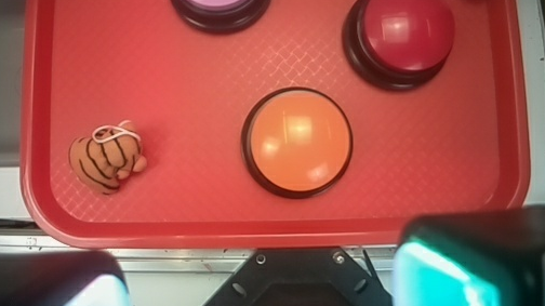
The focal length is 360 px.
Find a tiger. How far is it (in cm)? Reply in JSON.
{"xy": [108, 160], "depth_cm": 26.0}
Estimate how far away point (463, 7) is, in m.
0.307
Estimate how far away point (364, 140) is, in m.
0.296
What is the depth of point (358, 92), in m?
0.299
